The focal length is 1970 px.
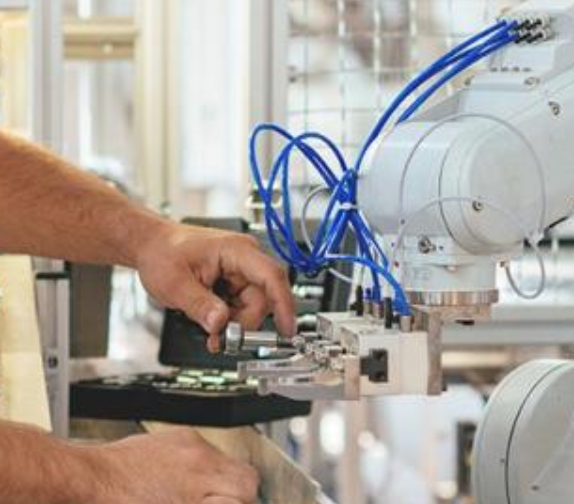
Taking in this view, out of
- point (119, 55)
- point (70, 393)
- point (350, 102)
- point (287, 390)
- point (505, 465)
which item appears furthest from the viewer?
point (350, 102)

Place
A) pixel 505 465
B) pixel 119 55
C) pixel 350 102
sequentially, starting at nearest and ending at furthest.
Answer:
1. pixel 505 465
2. pixel 119 55
3. pixel 350 102

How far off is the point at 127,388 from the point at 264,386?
844mm

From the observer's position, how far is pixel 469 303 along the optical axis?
72.0 inches

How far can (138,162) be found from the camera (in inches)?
170

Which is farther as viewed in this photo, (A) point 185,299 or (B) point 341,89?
(B) point 341,89

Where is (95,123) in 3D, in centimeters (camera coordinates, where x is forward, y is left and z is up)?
(579, 57, 38)

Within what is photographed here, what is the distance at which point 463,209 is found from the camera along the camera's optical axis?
1.80m

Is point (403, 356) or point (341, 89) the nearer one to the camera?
point (403, 356)

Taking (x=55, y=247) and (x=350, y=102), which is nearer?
(x=55, y=247)

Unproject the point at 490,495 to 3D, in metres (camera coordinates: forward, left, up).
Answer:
(2.13, -0.22, -0.26)

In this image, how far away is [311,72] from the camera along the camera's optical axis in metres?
3.06

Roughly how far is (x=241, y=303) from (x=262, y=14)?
1026mm

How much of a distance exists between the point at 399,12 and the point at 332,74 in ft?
0.58

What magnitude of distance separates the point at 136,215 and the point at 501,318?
3.15 ft

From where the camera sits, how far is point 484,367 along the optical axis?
4.00 m

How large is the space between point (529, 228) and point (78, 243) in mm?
615

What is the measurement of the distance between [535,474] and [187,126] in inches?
125

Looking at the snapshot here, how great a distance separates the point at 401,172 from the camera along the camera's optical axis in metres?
1.86

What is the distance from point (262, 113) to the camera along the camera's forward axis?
3.01 metres

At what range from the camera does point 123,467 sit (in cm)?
161

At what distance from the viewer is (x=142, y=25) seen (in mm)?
3919

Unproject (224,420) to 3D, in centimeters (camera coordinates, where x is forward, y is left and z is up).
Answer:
(250, 8, -21)
